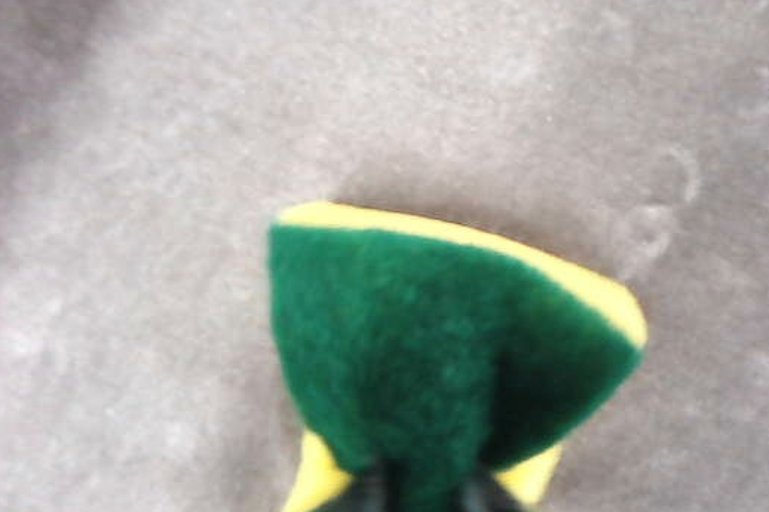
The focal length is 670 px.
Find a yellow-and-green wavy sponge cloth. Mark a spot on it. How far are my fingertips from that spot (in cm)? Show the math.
Where the fingertips would meet: pixel (422, 478), depth ≈ 13.4 cm
Yellow-and-green wavy sponge cloth: pixel (446, 348), depth ≈ 11.3 cm
Ahead = object depth - fingertip depth = 11.3 - 13.4 = -2.1 cm
Right of the fingertips ≈ 0.4 cm
Down from the fingertips ≈ -2.6 cm
Straight-line distance = √(ahead² + right² + down²) = √((-2.1)² + 0.4² + (-2.6)²) = 3.4 cm
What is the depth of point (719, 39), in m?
0.135
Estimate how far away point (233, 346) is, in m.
0.143
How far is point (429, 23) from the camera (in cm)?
13.8
